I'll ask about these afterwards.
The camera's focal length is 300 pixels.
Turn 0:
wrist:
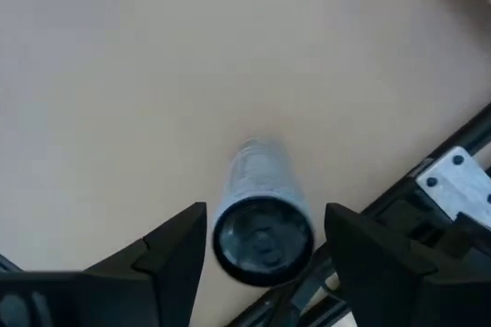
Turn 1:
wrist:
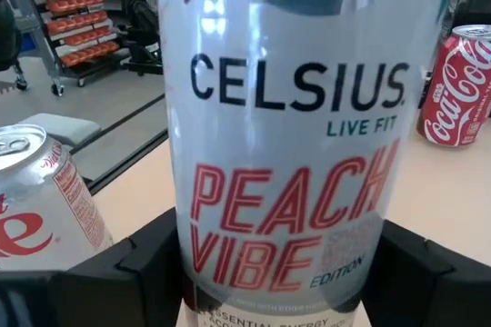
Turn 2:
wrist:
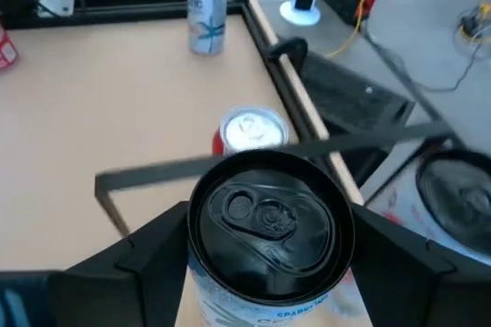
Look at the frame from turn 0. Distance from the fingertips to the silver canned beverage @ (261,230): 4 cm.
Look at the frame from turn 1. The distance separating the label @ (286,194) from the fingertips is 5 cm.
